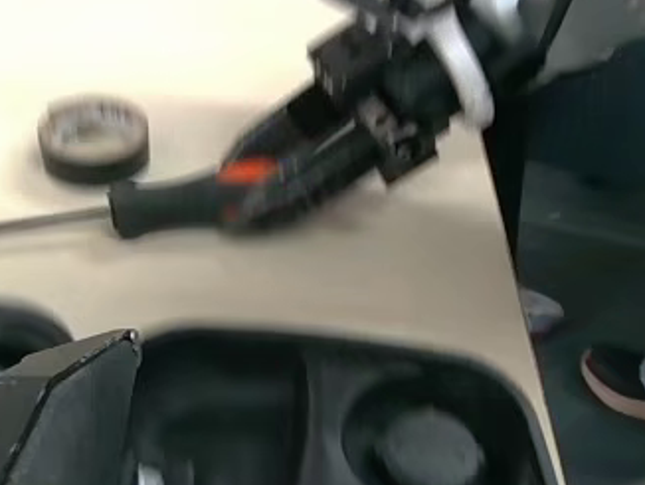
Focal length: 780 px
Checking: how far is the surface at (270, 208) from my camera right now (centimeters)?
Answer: 34.0 cm
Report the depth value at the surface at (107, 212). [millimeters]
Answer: 343 mm
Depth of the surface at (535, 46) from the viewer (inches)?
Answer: 13.0 in
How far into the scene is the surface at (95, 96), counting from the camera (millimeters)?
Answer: 403 mm
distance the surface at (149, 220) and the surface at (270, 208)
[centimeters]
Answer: 5.1 cm
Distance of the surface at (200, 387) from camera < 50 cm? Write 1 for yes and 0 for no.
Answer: 1
